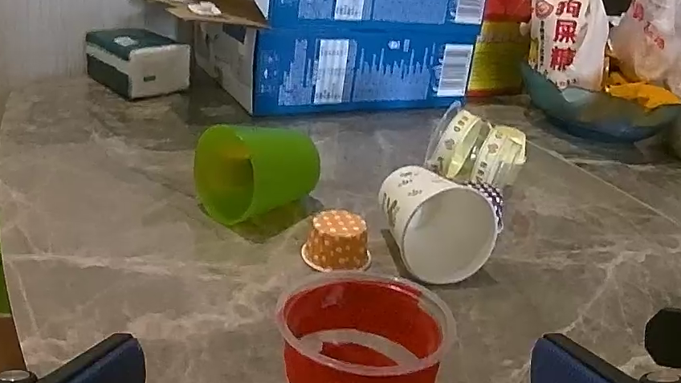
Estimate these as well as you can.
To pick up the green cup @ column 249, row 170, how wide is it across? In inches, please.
2.5 inches
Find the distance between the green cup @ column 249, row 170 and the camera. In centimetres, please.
44.8 centimetres
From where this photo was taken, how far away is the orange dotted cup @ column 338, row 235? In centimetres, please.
38.7 centimetres
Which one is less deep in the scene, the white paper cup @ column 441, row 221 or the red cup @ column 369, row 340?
The red cup
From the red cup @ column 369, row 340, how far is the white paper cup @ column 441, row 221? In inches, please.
5.4 inches
